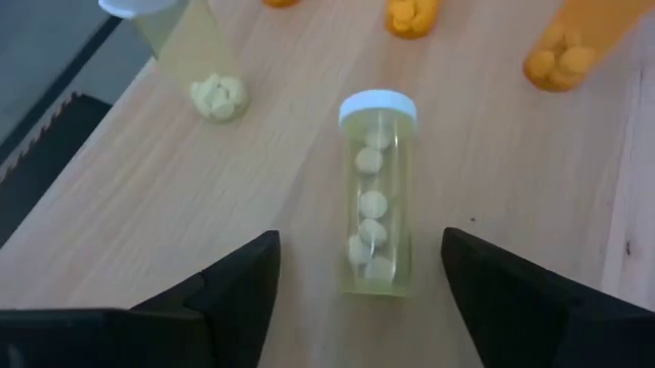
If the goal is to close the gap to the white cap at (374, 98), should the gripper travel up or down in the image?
Up.
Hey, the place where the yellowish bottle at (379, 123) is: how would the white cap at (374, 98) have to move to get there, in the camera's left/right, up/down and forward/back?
Right by 0.1 in, down by 0.3 in, forward by 0.2 in.
